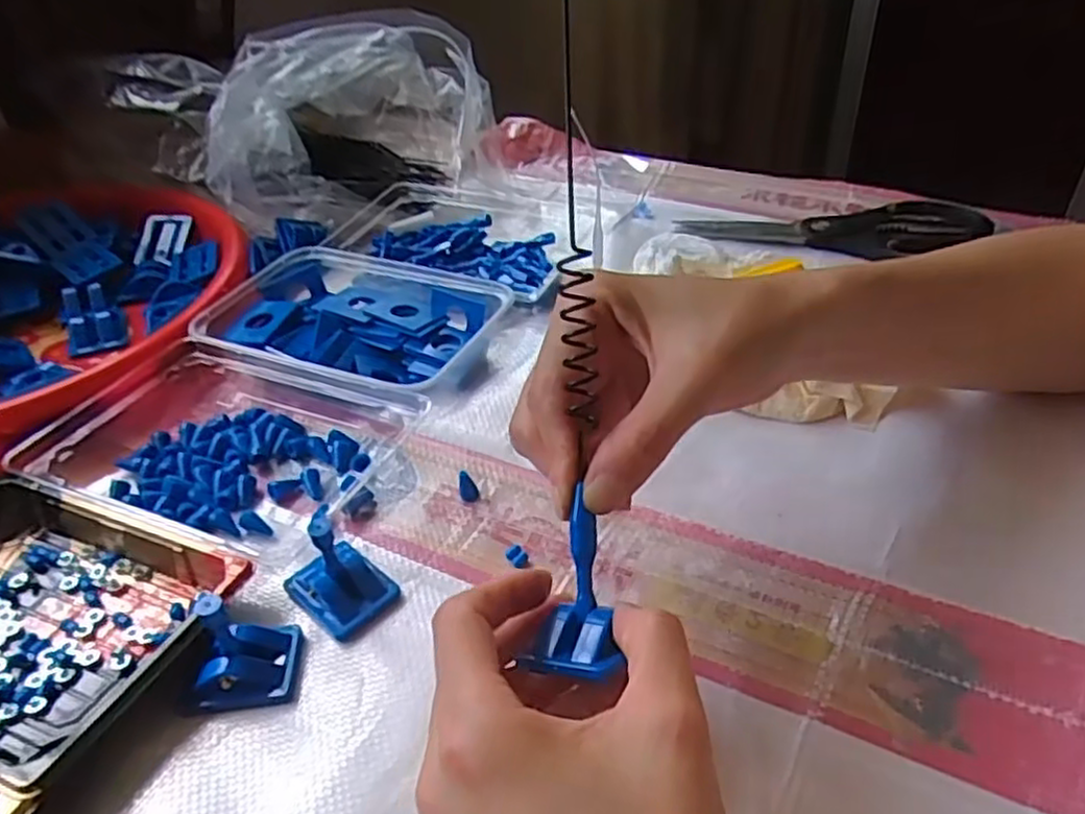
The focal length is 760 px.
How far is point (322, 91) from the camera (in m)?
0.543
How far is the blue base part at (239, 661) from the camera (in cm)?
29.8
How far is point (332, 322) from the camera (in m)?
0.445
